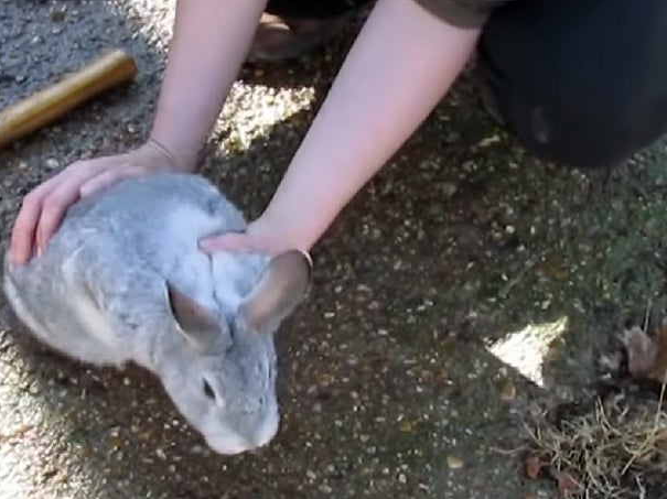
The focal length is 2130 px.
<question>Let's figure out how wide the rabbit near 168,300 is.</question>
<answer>0.16 metres</answer>
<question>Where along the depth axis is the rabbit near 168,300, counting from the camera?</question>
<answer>1.64 metres</answer>
